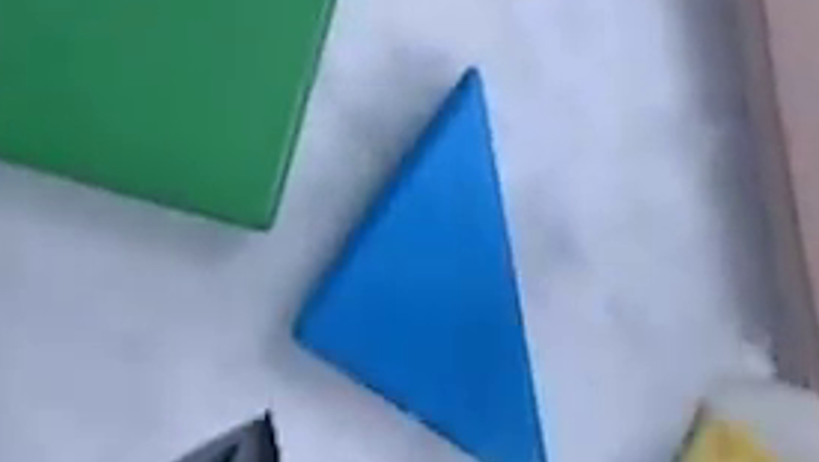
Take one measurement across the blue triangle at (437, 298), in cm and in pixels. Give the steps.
Physical span: about 2.4 cm
Edge pixels: (297, 323), (520, 284)
Span in pixels = sqrt((520 - 297)^2 + (323 - 284)^2) = 226 px
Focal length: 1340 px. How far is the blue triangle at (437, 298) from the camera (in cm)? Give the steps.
Distance from the camera = focal length * physical span / span in pixels = 1340 * 2.4 / 226 = 14.2 cm
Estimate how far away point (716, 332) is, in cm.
15.1
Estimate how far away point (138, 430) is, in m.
0.151
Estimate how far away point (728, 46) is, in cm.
14.7
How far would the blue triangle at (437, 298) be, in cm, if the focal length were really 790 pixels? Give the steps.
Distance from the camera = focal length * physical span / span in pixels = 790 * 2.4 / 226 = 8.4 cm
